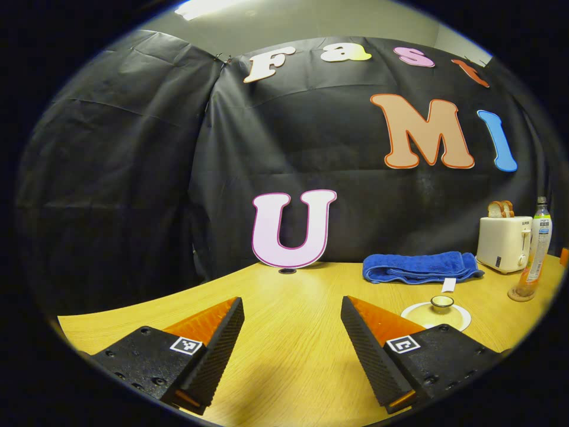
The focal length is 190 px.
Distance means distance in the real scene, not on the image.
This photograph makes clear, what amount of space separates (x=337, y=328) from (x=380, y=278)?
25.7 centimetres

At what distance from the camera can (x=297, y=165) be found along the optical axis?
694 mm

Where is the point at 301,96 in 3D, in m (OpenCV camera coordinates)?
(0.066, -0.563, 0.665)

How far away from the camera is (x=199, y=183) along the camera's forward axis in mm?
836

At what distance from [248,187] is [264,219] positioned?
178mm

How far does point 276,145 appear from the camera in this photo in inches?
28.40

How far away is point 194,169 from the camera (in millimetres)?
855

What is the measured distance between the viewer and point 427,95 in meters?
0.421

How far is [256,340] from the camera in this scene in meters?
0.219

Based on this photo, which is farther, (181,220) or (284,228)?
(181,220)

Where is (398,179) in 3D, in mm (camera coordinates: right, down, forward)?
(379, -131, 543)

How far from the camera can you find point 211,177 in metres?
0.816

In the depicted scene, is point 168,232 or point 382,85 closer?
point 382,85

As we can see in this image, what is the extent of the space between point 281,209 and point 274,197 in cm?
5.6

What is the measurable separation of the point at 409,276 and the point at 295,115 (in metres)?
0.753

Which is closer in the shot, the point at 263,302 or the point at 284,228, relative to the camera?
the point at 263,302

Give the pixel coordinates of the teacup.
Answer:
(449, 312)

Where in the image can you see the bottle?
(536, 249)

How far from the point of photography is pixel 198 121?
33.63 inches
